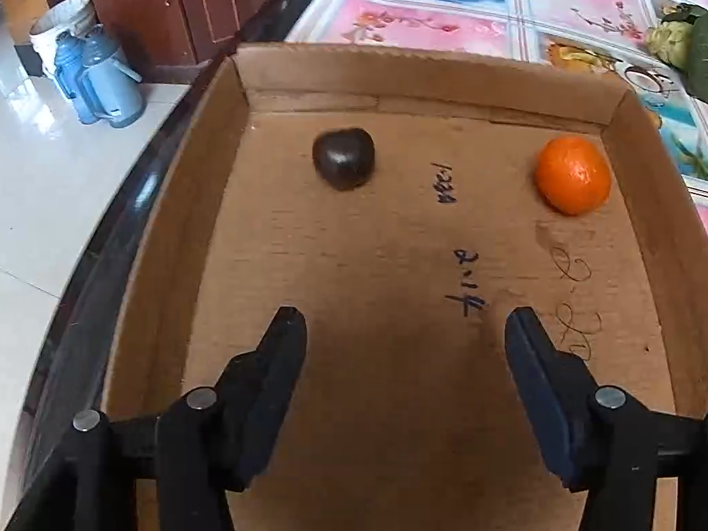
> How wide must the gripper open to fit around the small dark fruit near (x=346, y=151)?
Around 26 millimeters.
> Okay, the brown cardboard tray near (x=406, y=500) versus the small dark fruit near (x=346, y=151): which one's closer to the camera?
The brown cardboard tray.
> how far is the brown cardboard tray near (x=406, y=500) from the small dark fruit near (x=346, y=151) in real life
Around 134 millimeters.
